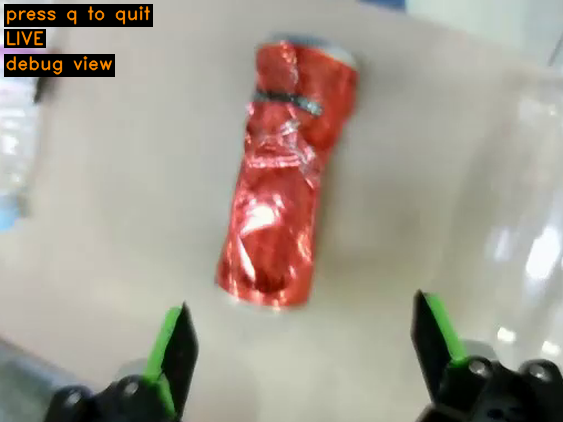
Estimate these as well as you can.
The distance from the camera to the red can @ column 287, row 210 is 18.6 cm.
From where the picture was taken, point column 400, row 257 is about 22.4 cm away.
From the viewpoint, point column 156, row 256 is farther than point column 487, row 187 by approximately 4.3 cm.
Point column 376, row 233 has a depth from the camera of 22.5 cm.
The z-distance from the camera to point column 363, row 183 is 22.2 cm.
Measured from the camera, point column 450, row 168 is 21.2 cm away.
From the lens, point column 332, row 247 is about 23.1 cm away.
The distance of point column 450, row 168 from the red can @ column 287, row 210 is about 9.7 cm.
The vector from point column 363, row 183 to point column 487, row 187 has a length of 7.2 cm.
